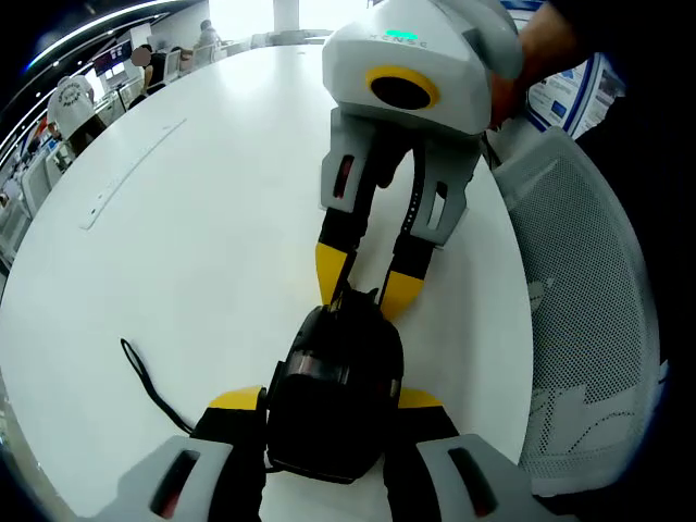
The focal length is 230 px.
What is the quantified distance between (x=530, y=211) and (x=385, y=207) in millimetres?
290

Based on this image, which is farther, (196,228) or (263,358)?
(196,228)

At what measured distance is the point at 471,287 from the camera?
185 mm

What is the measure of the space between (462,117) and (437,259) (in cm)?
14.4

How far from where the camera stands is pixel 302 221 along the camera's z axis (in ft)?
0.67

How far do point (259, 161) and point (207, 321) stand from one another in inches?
7.57

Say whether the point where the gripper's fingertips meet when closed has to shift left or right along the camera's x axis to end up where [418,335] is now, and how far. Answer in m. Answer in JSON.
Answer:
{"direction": "right", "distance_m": 0.059}

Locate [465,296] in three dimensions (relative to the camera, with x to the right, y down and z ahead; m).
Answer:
(0.115, 0.019, 0.181)

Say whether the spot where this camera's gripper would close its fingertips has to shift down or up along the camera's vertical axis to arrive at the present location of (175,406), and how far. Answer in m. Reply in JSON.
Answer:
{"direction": "down", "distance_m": 0.041}

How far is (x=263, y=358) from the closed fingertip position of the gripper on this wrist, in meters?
0.06

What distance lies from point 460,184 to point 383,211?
0.364 feet

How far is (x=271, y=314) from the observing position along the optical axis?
163 millimetres

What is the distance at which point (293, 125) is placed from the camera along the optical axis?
0.29 meters

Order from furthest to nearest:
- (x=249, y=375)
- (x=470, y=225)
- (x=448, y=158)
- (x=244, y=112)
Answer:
(x=244, y=112)
(x=470, y=225)
(x=249, y=375)
(x=448, y=158)

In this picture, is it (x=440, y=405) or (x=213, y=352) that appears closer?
(x=440, y=405)

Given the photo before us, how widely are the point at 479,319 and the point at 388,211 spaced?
0.434ft

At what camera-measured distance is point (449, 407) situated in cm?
13.8

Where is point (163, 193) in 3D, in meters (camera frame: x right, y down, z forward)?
(-0.215, -0.102, 0.217)

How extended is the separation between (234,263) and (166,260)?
75 mm

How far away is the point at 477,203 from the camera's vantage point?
23.9cm

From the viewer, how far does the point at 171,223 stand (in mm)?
196

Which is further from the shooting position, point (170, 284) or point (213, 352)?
point (170, 284)

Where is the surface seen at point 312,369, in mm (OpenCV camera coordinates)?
(-8, 31, 73)

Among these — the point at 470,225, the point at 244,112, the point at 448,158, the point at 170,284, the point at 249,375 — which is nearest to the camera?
the point at 448,158

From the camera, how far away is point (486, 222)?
226 mm

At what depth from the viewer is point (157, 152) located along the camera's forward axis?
26.3cm

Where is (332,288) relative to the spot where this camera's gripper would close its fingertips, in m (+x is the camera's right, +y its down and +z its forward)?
(-0.006, -0.050, 0.035)
